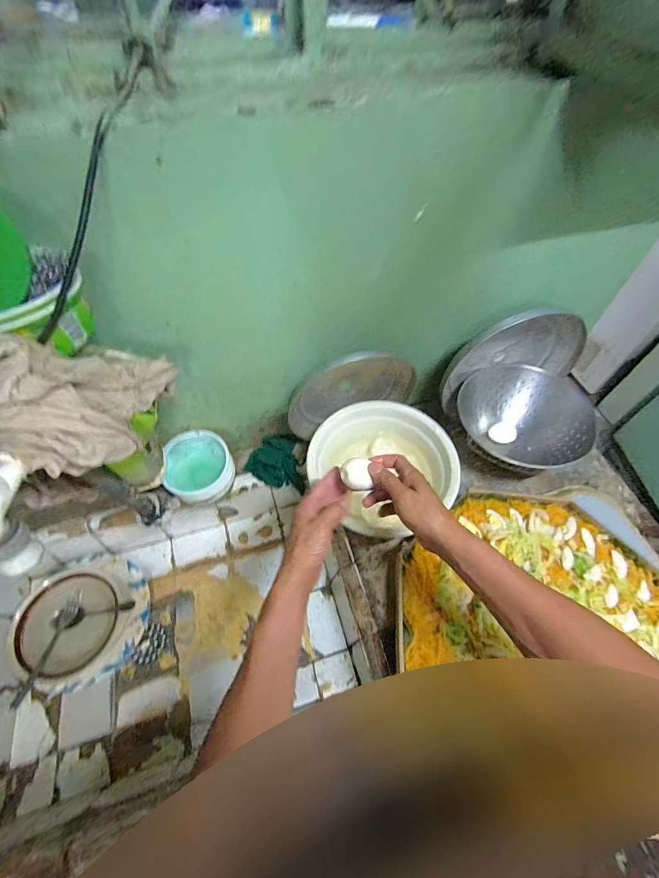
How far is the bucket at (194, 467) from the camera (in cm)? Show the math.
Edges: (198, 430), (198, 504)
True span ≈ 12.9 cm
Span in pixels = 504 - 430 = 74 px
Focal length ≈ 370 px
Distance = focal length * true span / span in pixels = 370 * 12.9 / 74 = 64.5 cm
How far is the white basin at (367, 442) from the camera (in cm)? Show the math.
Edges: (306, 470), (461, 470)
True span ≈ 27.9 cm
Span in pixels = 461 - 306 = 155 px
Distance = focal length * true span / span in pixels = 370 * 27.9 / 155 = 66.6 cm
